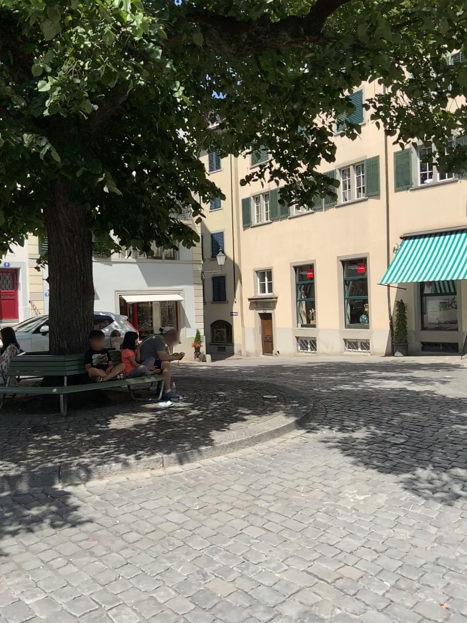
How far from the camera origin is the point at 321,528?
325 centimetres

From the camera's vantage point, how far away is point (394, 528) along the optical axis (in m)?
3.23

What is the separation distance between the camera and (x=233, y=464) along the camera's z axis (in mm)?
4391

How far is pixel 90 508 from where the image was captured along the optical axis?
11.9 feet

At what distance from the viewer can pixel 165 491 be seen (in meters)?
3.85

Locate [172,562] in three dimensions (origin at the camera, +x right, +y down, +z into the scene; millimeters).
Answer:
(-343, 1403, 2885)

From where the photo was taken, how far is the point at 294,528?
10.7 ft

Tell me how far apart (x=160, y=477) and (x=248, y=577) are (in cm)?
156

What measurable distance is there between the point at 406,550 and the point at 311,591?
0.71 meters

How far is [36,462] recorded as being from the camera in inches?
179

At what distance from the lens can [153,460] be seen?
4.54 m

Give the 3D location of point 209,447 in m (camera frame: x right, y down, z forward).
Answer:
(-0.24, 1.30, 4.88)

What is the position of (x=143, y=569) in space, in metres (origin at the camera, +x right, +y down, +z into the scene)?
(-0.49, 1.41, 2.82)

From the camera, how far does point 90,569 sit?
9.30ft
